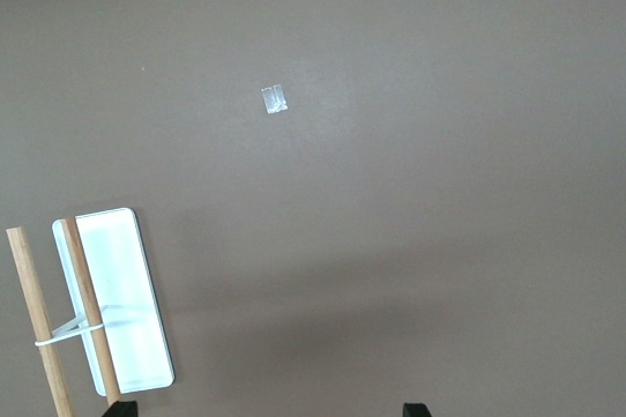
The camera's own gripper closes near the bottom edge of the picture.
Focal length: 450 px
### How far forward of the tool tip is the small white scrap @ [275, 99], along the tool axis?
About 38.7 centimetres.

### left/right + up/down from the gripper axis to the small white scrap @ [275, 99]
Left: 2.0 centimetres and up: 19.9 centimetres.

